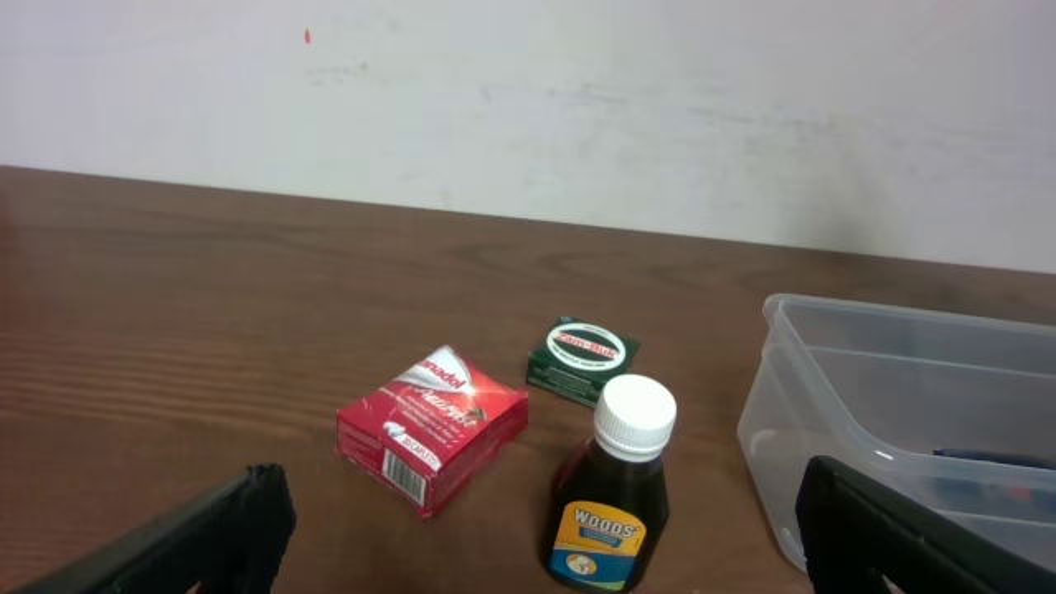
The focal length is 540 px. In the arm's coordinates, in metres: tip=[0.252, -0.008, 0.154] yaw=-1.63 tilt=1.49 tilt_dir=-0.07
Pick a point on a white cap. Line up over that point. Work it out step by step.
White cap: pixel (636, 410)
Going straight down, the gripper lands: below the picture
Error right in the picture ≈ 0.049 m
Error up in the picture ≈ 0.088 m
Picture right, in the arm's axes = (cos(yaw), sin(yaw)) = (cos(-1.63), sin(-1.63)) = (-0.059, -0.998)
Picture up, in the arm's axes = (-sin(yaw), cos(yaw)) = (0.998, -0.059)
Move = error right · picture right + error up · picture up = 0.049 · (-0.059, -0.998) + 0.088 · (0.998, -0.059) = (0.085, -0.054) m
New position = tip + move = (0.252, -0.008) + (0.085, -0.054) = (0.337, -0.062) m
Length of the move = √(0.085² + (-0.054)²) = 0.101 m
Lined up to begin with (within 0.02 m)? 0.101 ≥ 0.02, so no
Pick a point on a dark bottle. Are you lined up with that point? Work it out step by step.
Dark bottle: pixel (606, 518)
Going straight down, the gripper lands: below the picture
Error right in the picture ≈ 0.047 m
Error up in the picture ≈ 0.079 m
Picture right, in the arm's axes = (cos(yaw), sin(yaw)) = (cos(-1.63), sin(-1.63)) = (-0.059, -0.998)
Picture up, in the arm's axes = (-sin(yaw), cos(yaw)) = (0.998, -0.059)
Move = error right · picture right + error up · picture up = 0.047 · (-0.059, -0.998) + 0.079 · (0.998, -0.059) = (0.076, -0.052) m
New position = tip + move = (0.252, -0.008) + (0.076, -0.052) = (0.328, -0.060) m
Length of the move = √(0.076² + (-0.052)²) = 0.092 m
Lined up (within 0.02 m)? 0.092 ≥ 0.02, so no
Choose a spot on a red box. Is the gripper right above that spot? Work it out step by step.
Red box: pixel (423, 431)
Going straight down, the gripper lands: below the picture
Error right in the picture ≈ -0.038 m
Error up in the picture ≈ 0.141 m
Picture right, in the arm's axes = (cos(yaw), sin(yaw)) = (cos(-1.63), sin(-1.63)) = (-0.059, -0.998)
Picture up, in the arm's axes = (-sin(yaw), cos(yaw)) = (0.998, -0.059)
Move = error right · picture right + error up · picture up = -0.038 · (-0.059, -0.998) + 0.141 · (0.998, -0.059) = (0.143, 0.030) m
New position = tip + move = (0.252, -0.008) + (0.143, 0.030) = (0.395, 0.022) m
Length of the move = √(0.143² + 0.030²) = 0.146 m
Lined up (within 0.02 m)? 0.146 ≥ 0.02, so no
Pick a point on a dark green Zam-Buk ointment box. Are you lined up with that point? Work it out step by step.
Dark green Zam-Buk ointment box: pixel (584, 353)
Going straight down, the gripper lands: below the picture
Error right in the picture ≈ 0.057 m
Error up in the picture ≈ 0.235 m
Picture right, in the arm's axes = (cos(yaw), sin(yaw)) = (cos(-1.63), sin(-1.63)) = (-0.059, -0.998)
Picture up, in the arm's axes = (-sin(yaw), cos(yaw)) = (0.998, -0.059)
Move = error right · picture right + error up · picture up = 0.057 · (-0.059, -0.998) + 0.235 · (0.998, -0.059) = (0.231, -0.071) m
New position = tip + move = (0.252, -0.008) + (0.231, -0.071) = (0.483, -0.079) m
Length of the move = √(0.231² + (-0.071)²) = 0.242 m
Lined up (within 0.02 m)? 0.242 ≥ 0.02, so no
